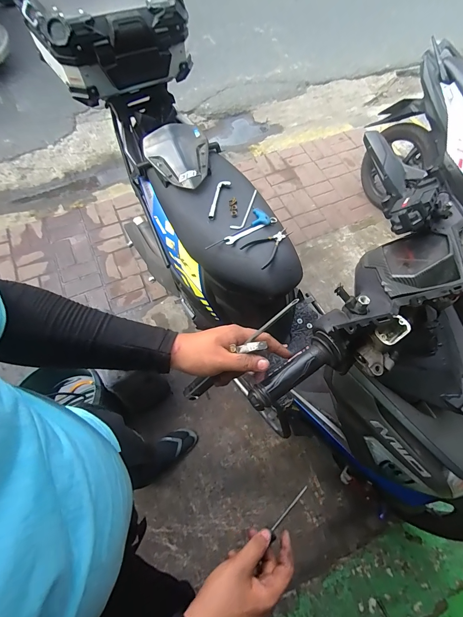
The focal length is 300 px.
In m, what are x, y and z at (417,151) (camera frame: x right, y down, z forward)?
(1.100, -0.928, 1.611)

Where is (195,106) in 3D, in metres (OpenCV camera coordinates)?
(-0.285, -1.687, 2.428)

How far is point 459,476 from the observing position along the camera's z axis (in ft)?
1.778

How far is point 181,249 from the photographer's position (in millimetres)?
1003

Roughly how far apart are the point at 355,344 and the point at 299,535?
1045 mm

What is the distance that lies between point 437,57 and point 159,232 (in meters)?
1.650

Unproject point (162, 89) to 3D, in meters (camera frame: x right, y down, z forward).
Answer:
(-0.242, -0.792, 1.056)

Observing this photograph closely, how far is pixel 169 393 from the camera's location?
4.606ft

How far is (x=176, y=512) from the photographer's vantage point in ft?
3.919

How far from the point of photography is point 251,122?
236.7 centimetres

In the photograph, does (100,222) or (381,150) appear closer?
(381,150)

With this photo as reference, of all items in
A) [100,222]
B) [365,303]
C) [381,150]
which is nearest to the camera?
[365,303]

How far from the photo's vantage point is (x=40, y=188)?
2.103m

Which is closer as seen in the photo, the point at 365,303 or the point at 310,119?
the point at 365,303

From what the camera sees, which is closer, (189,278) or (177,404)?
(189,278)

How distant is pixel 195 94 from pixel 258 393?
2751mm

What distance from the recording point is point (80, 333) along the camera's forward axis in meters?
0.382

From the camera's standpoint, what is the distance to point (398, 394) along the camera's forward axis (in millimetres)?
540

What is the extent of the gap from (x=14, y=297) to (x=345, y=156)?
2.420m

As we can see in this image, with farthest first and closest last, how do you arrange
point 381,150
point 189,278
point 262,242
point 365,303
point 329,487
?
point 381,150, point 329,487, point 189,278, point 262,242, point 365,303

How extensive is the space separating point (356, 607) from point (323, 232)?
1.719 m

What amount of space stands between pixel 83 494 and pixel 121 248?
174.1cm

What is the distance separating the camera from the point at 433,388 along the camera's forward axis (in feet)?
1.716
